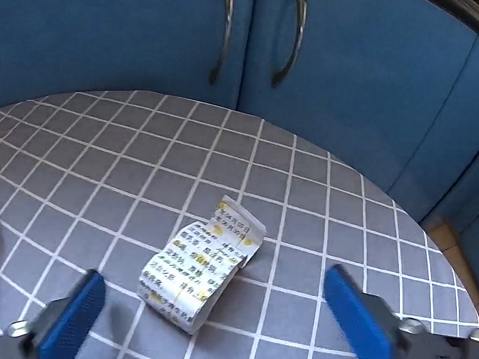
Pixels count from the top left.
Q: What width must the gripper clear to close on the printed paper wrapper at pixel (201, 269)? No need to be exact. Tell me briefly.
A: 31 mm
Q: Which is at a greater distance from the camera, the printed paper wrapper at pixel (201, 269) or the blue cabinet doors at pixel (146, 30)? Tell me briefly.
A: That's the blue cabinet doors.
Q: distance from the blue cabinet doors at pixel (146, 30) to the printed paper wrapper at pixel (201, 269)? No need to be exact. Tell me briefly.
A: I'd say 192 mm.
